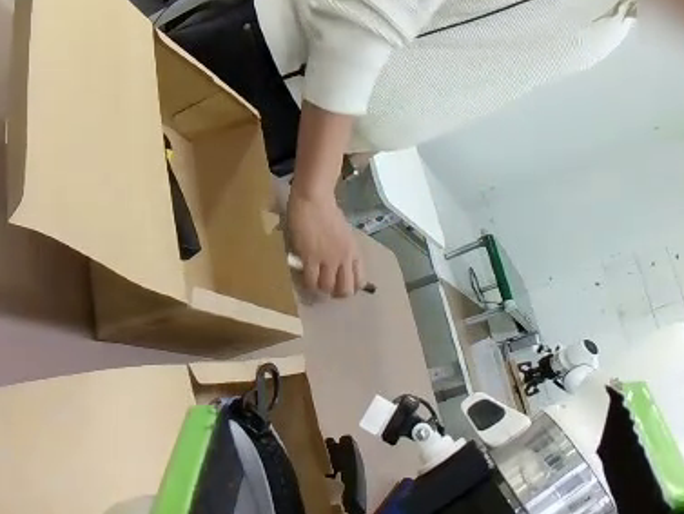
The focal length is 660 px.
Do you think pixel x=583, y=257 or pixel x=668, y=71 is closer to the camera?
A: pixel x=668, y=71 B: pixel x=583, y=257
A
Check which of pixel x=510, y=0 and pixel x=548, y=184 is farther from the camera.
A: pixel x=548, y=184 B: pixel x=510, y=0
A
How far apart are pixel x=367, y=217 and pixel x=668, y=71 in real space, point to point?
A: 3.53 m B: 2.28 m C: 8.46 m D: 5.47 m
B
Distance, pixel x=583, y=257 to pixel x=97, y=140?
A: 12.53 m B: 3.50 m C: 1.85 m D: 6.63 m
B
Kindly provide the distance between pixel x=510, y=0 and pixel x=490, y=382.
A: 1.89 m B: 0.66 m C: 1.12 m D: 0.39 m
A
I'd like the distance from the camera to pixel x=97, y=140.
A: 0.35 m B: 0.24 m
A
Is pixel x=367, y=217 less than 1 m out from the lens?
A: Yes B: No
B
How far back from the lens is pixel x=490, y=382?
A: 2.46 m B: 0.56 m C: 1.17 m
A
